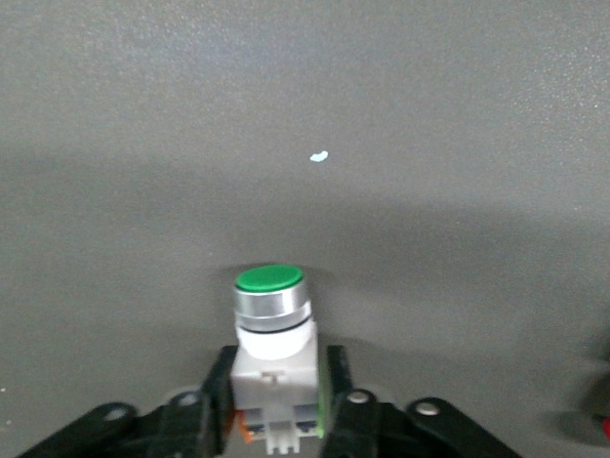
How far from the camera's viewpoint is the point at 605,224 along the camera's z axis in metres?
0.154

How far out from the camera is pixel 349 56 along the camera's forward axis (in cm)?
14.3

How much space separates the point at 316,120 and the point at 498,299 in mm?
104

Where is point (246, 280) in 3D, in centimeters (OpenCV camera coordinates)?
(-2.1, 1.9, 14.3)

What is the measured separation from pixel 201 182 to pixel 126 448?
9.2cm

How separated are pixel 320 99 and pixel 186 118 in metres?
0.051

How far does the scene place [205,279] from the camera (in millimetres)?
164

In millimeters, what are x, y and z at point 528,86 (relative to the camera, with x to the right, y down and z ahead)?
(81, -52, 143)

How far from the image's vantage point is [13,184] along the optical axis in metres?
0.157

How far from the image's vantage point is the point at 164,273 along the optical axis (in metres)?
0.164

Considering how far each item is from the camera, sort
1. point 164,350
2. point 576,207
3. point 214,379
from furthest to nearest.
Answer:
1. point 164,350
2. point 576,207
3. point 214,379

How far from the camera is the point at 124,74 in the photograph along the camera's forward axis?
14.6 cm

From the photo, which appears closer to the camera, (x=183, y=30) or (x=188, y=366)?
(x=183, y=30)

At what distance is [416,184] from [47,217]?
0.147 meters

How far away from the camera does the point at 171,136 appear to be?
0.151 m

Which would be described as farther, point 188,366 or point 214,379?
point 188,366

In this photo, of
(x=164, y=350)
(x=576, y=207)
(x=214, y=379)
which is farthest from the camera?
(x=164, y=350)

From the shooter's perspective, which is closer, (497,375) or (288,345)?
(288,345)

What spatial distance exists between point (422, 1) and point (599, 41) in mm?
64

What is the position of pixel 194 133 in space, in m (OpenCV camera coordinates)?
(-0.042, -0.036, 0.151)

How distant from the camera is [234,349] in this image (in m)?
0.157

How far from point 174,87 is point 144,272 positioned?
2.93 inches

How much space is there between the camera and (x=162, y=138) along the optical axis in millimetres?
152
